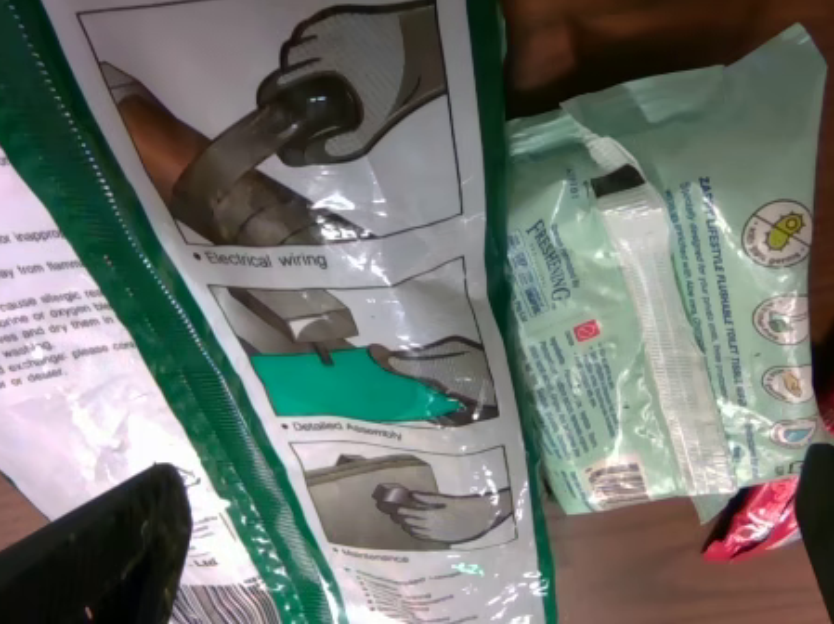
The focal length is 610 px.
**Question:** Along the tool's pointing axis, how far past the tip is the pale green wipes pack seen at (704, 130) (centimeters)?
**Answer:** 3.9

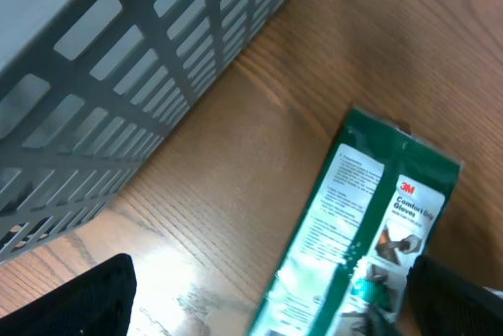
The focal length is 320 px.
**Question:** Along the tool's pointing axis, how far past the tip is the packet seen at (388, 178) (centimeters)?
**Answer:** 22.3

